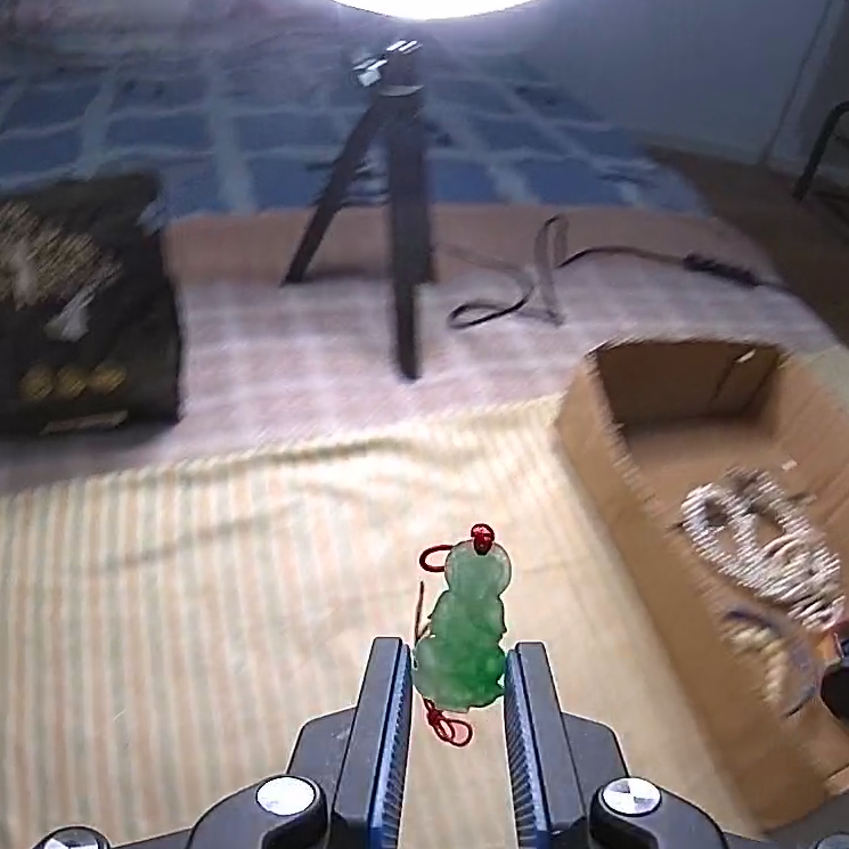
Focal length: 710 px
Moving the cardboard box @ (655, 419) which way, right or left, would make it more off-centre in the picture? Answer in JSON.
Answer: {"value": "right"}
If the camera turned toward the cardboard box @ (655, 419) and badly overshot, from which edge of the view would the cardboard box @ (655, 419) leave, right or left? Answer in JSON.
Answer: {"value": "left"}
